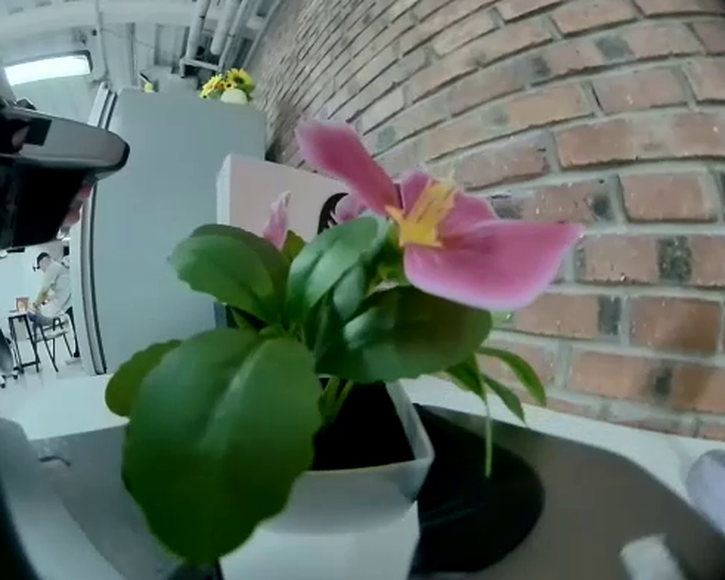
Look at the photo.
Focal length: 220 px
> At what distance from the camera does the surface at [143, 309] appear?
39.3 cm
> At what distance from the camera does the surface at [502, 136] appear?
23.0 cm
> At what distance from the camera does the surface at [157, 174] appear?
39.6 cm
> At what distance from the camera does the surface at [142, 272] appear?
39.0 cm
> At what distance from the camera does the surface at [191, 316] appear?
47.7 cm
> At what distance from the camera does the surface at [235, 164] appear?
23.9 cm
